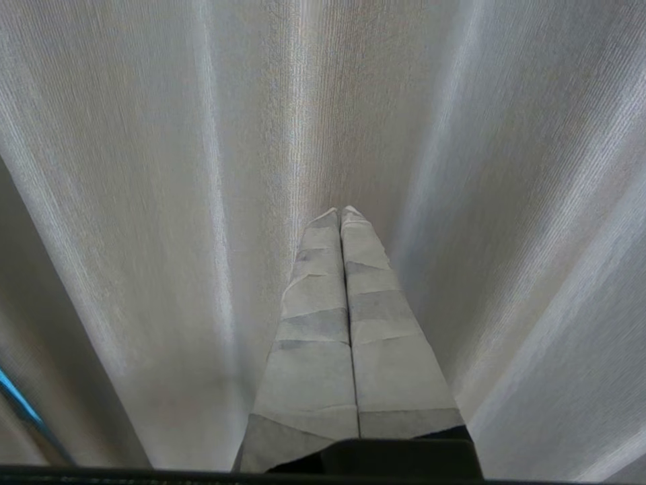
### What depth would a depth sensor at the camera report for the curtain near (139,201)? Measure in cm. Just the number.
36.8

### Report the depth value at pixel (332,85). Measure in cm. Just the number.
31.6

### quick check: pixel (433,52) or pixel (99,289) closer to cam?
pixel (433,52)

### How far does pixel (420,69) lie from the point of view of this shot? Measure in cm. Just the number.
31.3

